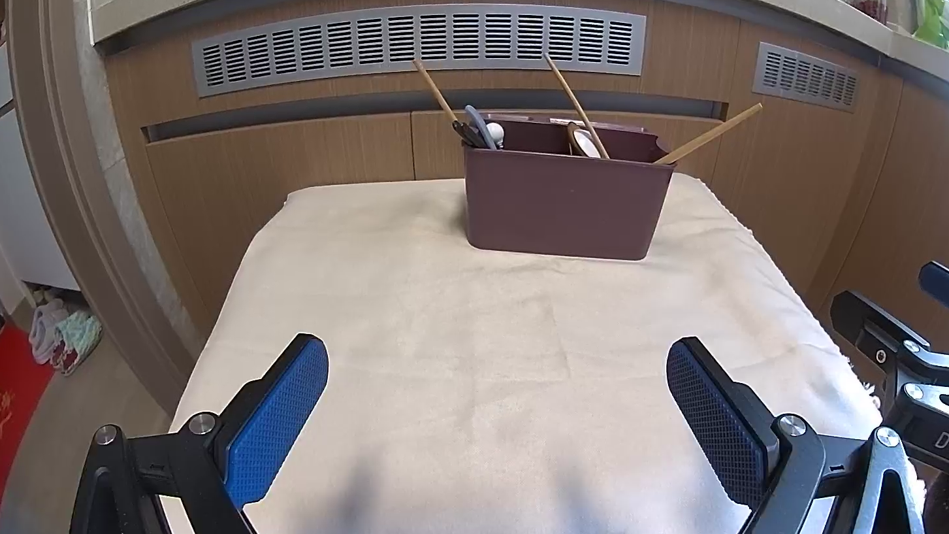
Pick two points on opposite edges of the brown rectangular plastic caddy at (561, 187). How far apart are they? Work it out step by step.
True span ~ 17.8 cm
Endpoints: (465, 179), (664, 196)
Span in pixels = sqrt((664 - 465)**2 + (196 - 179)**2) = 200 px
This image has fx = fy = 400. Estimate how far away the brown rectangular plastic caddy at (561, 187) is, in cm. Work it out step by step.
Depth = focal length * true span / span in pixels = 400 * 17.8 / 200 = 35.6 cm
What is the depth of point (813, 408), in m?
0.20
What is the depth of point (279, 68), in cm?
42.4
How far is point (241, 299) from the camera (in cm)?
31.3
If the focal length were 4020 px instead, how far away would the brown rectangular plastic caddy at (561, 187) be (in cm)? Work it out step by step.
Depth = focal length * true span / span in pixels = 4020 * 17.8 / 200 = 357.8 cm
